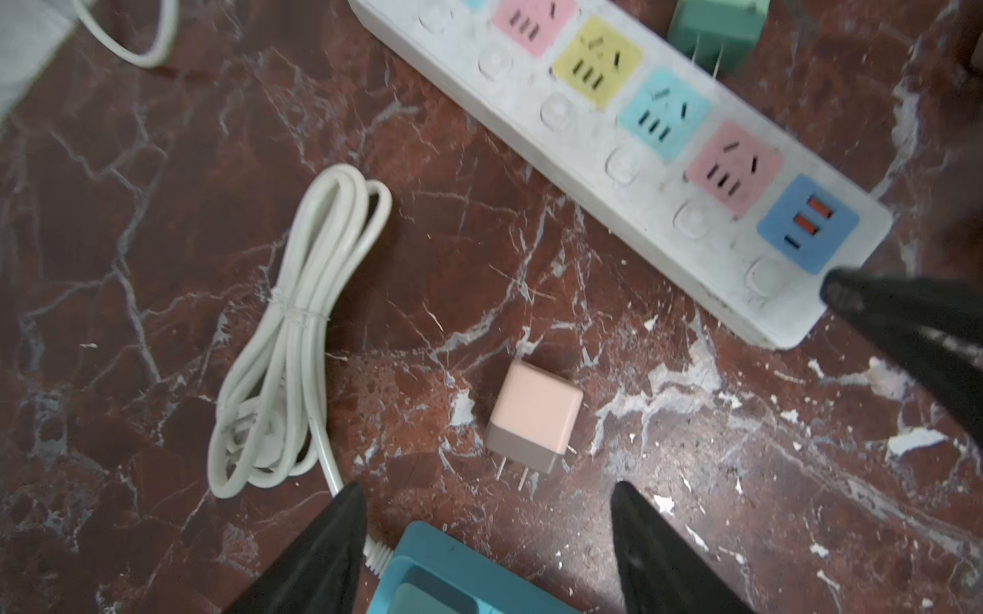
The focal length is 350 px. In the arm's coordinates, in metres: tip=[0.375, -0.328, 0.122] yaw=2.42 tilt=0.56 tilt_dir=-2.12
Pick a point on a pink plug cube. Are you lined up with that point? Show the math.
Pink plug cube: at (534, 415)
Going straight down, the gripper lands at: (504, 424)
Offset right in the picture ≈ 0.015 m
Offset up in the picture ≈ 0.005 m
Picture right, in the arm's axes = (cos(yaw), sin(yaw)) = (cos(2.42), sin(2.42)) = (-0.751, 0.661)
Picture up, in the arm's axes = (-sin(yaw), cos(yaw)) = (-0.661, -0.751)
Move = offset right × picture right + offset up × picture up = 0.015 × (-0.751, 0.661) + 0.005 × (-0.661, -0.751) = (-0.015, 0.006) m
Goal = tip + move = (0.375, -0.328) + (-0.015, 0.006) = (0.360, -0.322) m
Distance to move = √((-0.015)² + 0.006²) = 0.016 m
Lined up (within 0.02 m)? 0.016 < 0.02, so yes
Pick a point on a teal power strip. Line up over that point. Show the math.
Teal power strip: at (457, 574)
Going straight down, the gripper lands at: (504, 424)
Offset right in the picture ≈ -0.027 m
Offset up in the picture ≈ -0.074 m
Picture right, in the arm's axes = (cos(yaw), sin(yaw)) = (cos(2.42), sin(2.42)) = (-0.751, 0.661)
Picture up, in the arm's axes = (-sin(yaw), cos(yaw)) = (-0.661, -0.751)
Move = offset right × picture right + offset up × picture up = -0.027 × (-0.751, 0.661) + (-0.074) × (-0.661, -0.751) = (0.069, 0.038) m
Goal = tip + move = (0.375, -0.328) + (0.069, 0.038) = (0.444, -0.290) m
Distance to move = √(0.069² + 0.038²) = 0.079 m
Lined up before moving (within 0.02 m)? 0.079 ≥ 0.02, so no
